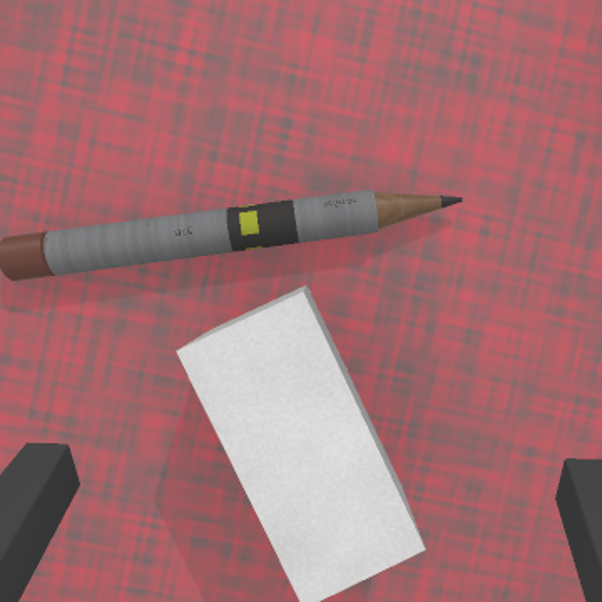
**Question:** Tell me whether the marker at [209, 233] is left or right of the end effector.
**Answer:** left

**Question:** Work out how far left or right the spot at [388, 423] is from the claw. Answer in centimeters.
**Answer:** right: 1.5 cm

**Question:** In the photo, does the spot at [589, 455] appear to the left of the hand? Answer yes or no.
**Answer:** no

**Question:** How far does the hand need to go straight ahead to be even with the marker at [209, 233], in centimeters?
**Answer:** approx. 6.1 cm

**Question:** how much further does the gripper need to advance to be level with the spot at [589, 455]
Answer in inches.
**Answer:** approx. 2.0 in

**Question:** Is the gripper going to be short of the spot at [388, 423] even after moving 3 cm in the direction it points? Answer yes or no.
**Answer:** yes

